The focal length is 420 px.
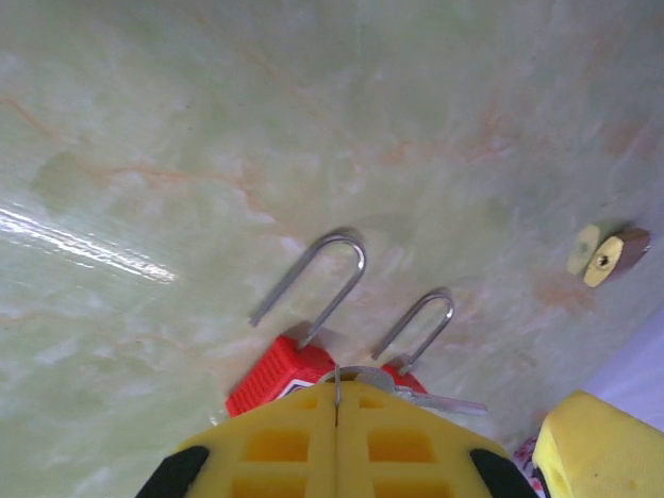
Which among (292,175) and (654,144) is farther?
(654,144)

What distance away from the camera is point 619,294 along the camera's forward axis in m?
0.428

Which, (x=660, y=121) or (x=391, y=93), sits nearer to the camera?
(x=391, y=93)

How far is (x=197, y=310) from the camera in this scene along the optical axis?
0.550 ft

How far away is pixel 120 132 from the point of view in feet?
0.387

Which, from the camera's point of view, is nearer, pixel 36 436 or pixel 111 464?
pixel 36 436

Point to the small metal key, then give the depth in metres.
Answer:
(451,401), 0.186 metres

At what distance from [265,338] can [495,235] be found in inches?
5.74

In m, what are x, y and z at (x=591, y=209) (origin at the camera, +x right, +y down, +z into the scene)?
(0.180, -0.028, 0.288)

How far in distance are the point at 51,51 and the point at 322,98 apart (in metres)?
0.078

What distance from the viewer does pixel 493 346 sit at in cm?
33.7

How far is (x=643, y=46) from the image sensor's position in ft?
0.704

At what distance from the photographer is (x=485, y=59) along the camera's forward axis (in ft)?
0.552

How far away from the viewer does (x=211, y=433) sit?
6.9cm

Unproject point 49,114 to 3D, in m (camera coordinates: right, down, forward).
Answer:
(-0.073, -0.035, 0.107)

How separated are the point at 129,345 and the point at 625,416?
6.78 inches

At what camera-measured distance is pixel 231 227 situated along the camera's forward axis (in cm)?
15.4

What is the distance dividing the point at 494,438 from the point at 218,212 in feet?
1.616
